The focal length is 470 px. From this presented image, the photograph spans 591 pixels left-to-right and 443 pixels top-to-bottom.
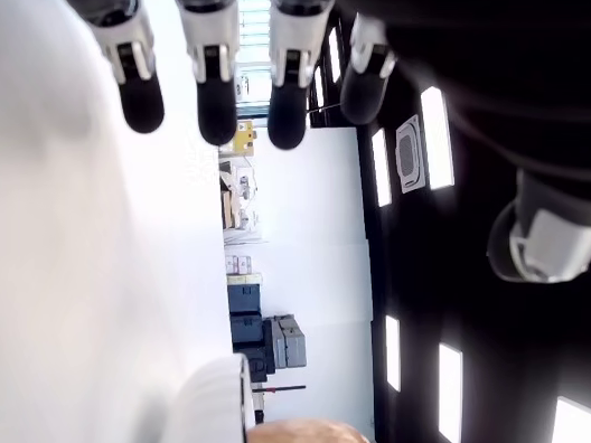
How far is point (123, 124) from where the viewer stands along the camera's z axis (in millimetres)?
153

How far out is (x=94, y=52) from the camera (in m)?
0.117

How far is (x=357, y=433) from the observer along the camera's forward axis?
0.155m

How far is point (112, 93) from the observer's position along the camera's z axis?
13.8cm

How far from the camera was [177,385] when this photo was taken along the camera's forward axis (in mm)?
225

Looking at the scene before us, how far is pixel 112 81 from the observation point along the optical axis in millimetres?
138

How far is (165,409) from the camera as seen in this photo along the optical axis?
19.0cm
